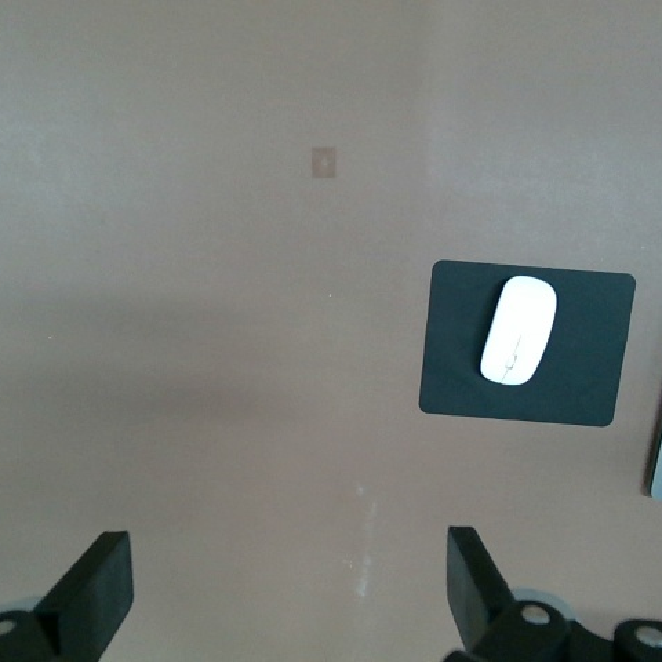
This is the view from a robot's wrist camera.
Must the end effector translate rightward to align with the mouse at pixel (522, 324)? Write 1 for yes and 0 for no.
1
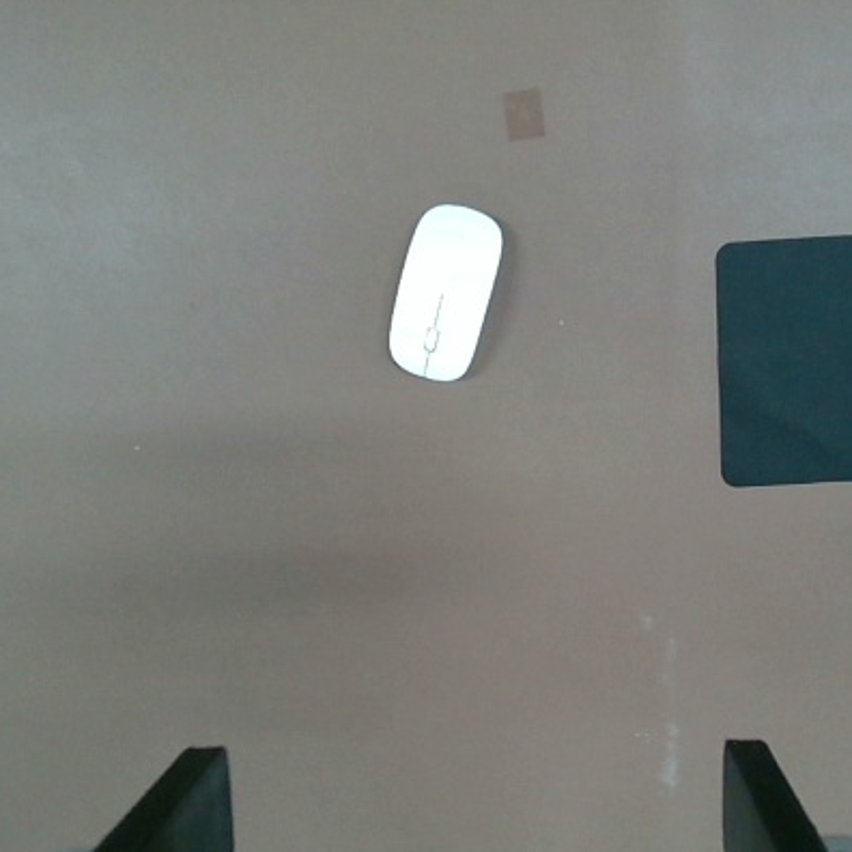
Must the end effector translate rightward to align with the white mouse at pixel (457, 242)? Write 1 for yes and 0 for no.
0
